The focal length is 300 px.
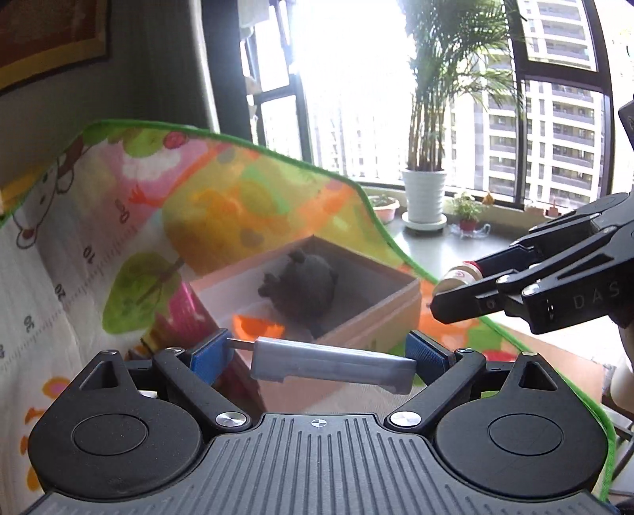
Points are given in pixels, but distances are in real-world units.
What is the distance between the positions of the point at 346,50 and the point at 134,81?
7.218 feet

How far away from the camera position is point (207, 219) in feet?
1.475

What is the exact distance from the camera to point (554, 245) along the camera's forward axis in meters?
0.148

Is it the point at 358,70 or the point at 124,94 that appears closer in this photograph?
the point at 124,94

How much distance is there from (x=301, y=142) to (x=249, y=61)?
1.239 m

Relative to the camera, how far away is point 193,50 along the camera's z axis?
0.620 meters

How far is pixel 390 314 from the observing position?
11.04 inches

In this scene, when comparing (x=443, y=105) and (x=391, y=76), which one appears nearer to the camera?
(x=443, y=105)

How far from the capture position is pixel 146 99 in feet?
2.570

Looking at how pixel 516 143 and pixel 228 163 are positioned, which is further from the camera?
pixel 516 143

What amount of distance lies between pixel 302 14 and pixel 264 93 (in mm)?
1016

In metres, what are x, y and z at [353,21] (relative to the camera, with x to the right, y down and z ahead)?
(0.334, -2.247, 2.082)

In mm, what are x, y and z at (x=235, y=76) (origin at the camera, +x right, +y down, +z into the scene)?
(-321, -729, 970)

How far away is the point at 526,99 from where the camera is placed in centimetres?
139.1

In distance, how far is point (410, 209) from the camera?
1.928m

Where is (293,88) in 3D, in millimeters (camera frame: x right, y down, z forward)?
(-238, -1717, 2579)

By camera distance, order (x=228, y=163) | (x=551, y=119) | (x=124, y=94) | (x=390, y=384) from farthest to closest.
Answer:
(x=551, y=119), (x=124, y=94), (x=228, y=163), (x=390, y=384)

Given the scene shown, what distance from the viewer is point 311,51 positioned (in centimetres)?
242.5

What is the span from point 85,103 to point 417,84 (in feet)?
6.224

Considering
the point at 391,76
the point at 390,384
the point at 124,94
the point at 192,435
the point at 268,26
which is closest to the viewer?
the point at 192,435

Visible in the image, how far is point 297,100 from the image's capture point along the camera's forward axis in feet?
8.575

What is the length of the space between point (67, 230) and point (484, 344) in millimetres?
682

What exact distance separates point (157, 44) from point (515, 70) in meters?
1.986
